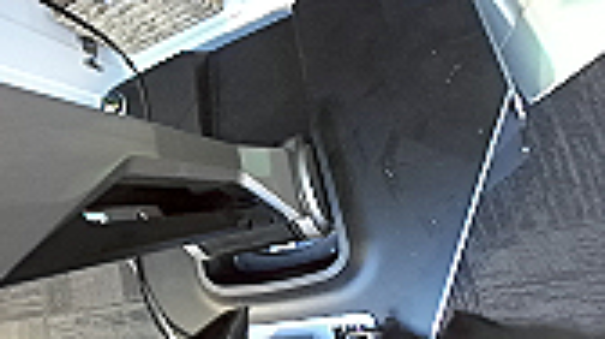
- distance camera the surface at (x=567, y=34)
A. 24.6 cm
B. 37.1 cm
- B. 37.1 cm
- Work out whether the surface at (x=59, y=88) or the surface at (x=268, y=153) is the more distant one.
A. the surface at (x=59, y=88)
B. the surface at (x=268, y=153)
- A. the surface at (x=59, y=88)
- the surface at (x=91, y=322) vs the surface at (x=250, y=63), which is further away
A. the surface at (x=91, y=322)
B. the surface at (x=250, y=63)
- A. the surface at (x=91, y=322)
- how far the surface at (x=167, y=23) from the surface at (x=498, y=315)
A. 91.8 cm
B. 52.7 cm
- A. 91.8 cm
